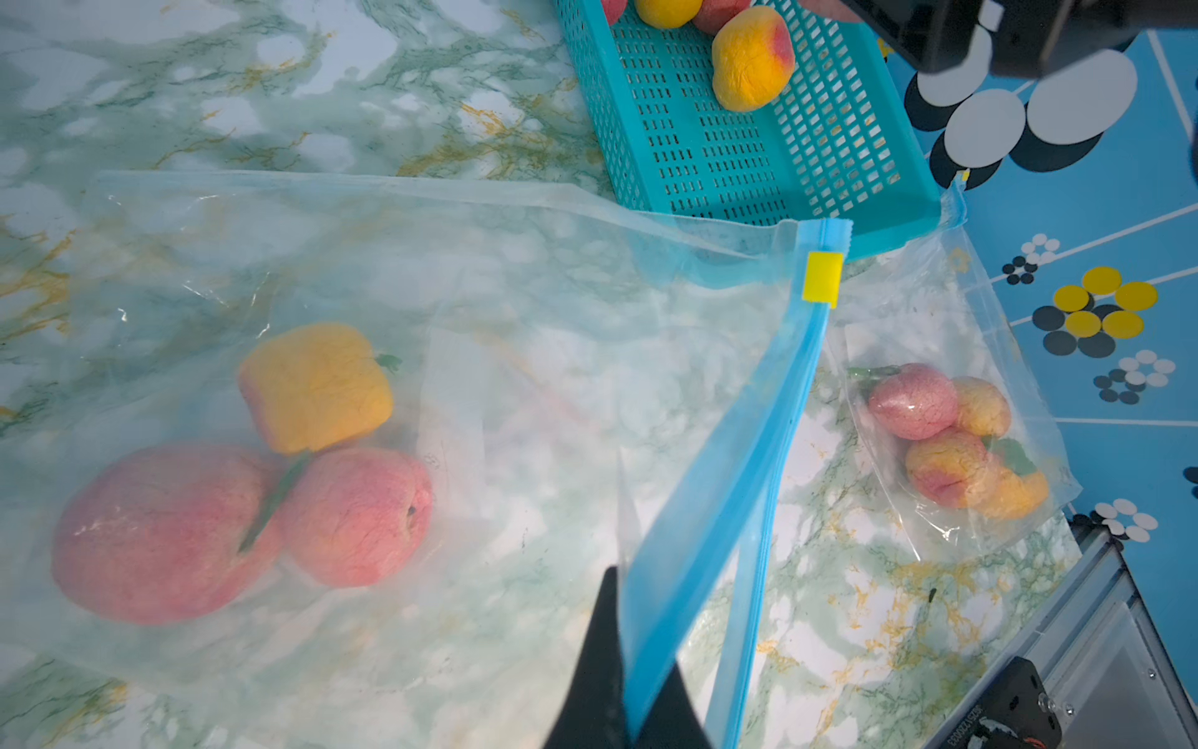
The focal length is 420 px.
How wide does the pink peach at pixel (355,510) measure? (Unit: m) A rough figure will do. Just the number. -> 0.07
